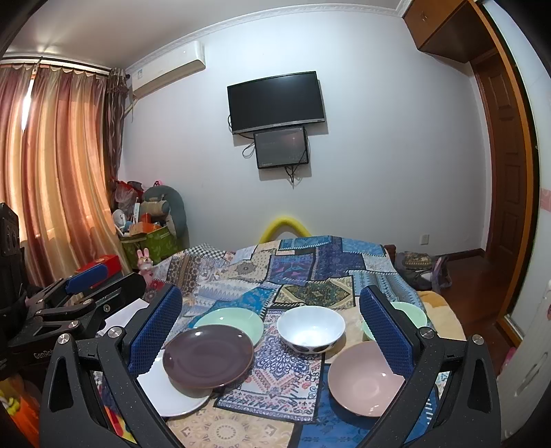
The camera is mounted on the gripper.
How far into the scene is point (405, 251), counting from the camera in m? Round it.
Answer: about 1.5 m
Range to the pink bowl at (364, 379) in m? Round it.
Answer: about 0.3 m
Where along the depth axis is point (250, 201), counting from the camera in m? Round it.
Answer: about 1.8 m
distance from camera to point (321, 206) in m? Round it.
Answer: about 1.7 m
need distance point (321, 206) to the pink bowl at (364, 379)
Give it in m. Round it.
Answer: about 1.5 m
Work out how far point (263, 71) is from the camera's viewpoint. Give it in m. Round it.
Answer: about 1.4 m
